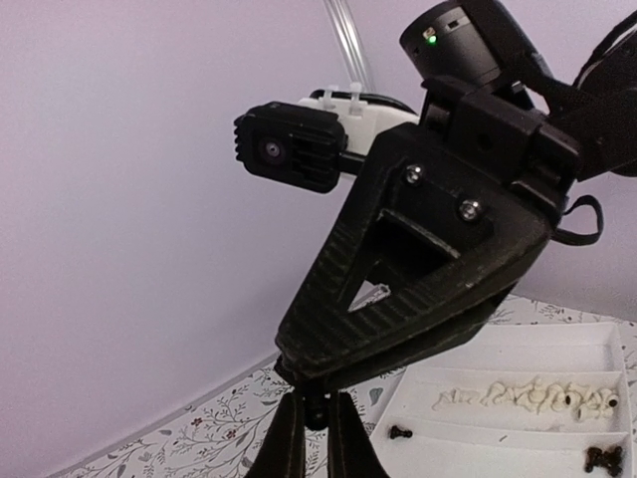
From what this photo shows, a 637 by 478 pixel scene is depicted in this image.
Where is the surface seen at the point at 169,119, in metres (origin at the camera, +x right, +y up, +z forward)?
(-0.222, 0.176, 0.465)

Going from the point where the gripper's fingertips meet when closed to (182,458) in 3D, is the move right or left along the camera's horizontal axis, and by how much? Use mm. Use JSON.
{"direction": "left", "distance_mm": 184}

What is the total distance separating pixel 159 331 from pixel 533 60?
0.553 m

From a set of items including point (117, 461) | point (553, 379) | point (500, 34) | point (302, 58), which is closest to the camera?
point (500, 34)

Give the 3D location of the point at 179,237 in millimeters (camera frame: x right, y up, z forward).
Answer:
(-208, -5, 491)

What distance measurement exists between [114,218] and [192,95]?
223mm

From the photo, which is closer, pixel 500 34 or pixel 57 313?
pixel 500 34

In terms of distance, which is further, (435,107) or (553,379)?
(553,379)

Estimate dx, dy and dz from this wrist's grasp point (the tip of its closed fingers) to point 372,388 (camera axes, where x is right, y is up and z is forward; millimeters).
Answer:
(76, -154, 325)

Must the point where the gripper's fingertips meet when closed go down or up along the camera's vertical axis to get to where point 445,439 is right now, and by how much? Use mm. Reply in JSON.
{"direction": "down", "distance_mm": 168}

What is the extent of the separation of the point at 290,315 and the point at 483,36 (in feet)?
0.541

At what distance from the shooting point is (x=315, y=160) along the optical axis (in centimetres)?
15.4

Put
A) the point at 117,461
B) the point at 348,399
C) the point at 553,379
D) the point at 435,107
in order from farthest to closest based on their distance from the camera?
the point at 117,461 > the point at 553,379 > the point at 435,107 > the point at 348,399

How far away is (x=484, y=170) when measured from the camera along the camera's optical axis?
10.1 centimetres

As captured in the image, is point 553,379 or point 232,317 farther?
point 232,317

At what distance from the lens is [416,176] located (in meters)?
0.102

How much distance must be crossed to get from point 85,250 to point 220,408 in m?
0.311

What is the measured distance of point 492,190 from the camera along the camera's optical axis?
9.4 centimetres

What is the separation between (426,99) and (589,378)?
367 millimetres

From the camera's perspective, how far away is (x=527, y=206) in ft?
0.294

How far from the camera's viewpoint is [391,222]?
0.110 metres

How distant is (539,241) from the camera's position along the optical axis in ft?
0.276

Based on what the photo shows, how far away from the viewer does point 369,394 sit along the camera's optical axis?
0.410 meters

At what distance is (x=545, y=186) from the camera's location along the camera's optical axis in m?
0.090

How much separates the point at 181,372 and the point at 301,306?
518 mm

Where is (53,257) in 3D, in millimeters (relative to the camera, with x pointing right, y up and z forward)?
(-378, -33, 388)

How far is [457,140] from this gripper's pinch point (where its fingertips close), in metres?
0.096
